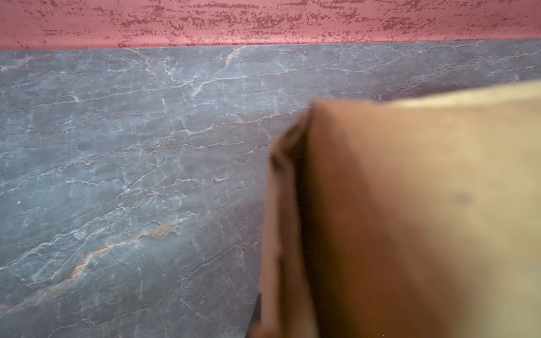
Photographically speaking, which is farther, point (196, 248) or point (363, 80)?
point (363, 80)

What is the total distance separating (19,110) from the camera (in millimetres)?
257

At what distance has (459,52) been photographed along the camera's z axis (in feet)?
1.11

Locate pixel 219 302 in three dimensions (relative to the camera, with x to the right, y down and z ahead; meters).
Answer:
(-0.039, 0.095, 0.168)

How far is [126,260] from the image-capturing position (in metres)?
0.18

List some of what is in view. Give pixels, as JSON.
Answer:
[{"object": "cardboard", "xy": [439, 219]}]

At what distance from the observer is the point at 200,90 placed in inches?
11.08

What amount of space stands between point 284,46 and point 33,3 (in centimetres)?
32.8

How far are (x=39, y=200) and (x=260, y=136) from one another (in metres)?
0.21

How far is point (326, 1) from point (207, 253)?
34.4cm

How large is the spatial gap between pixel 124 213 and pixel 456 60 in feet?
1.51

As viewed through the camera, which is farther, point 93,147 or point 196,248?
point 93,147

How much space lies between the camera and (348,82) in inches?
11.69

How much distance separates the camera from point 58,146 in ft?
0.77

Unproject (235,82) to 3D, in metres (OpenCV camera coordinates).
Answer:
(-0.044, -0.104, 0.291)

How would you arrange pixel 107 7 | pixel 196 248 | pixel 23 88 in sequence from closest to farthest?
1. pixel 196 248
2. pixel 23 88
3. pixel 107 7

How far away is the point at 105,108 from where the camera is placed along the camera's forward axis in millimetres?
263

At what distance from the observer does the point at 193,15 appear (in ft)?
1.06
